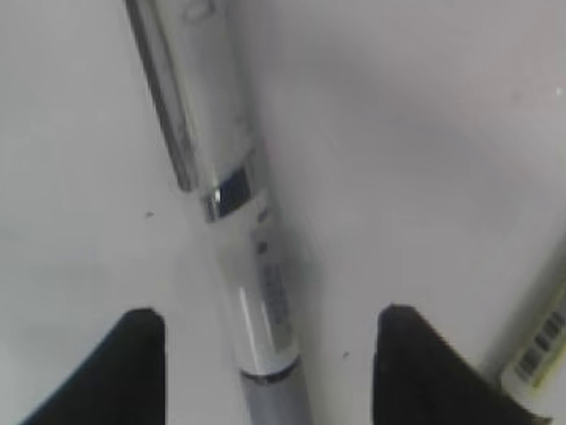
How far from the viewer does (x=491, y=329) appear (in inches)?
5.85

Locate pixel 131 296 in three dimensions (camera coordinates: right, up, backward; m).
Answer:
(-0.028, -0.016, -0.145)

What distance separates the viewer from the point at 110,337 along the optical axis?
106 millimetres

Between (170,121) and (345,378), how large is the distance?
6.3 centimetres

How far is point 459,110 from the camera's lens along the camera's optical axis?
0.427ft

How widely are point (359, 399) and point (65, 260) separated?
0.06m

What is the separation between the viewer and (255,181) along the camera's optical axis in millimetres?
127

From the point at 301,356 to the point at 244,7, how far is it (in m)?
0.07

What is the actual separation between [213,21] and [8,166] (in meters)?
0.05

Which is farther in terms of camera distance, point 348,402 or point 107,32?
point 348,402

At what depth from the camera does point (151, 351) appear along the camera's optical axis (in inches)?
4.13

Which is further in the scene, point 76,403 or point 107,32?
point 107,32

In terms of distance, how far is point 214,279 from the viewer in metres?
0.14

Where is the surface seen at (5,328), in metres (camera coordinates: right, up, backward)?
(-0.053, -0.022, -0.147)

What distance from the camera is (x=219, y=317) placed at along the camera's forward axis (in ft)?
0.48

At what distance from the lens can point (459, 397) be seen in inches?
3.63

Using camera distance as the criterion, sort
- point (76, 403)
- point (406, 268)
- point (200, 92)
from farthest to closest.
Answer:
point (406, 268)
point (200, 92)
point (76, 403)

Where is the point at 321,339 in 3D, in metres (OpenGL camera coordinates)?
(0.007, -0.024, -0.149)

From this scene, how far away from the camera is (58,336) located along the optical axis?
0.486 ft

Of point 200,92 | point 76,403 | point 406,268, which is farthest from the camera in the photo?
point 406,268

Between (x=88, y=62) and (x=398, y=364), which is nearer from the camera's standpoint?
(x=398, y=364)

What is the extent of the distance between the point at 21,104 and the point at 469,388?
0.08 m
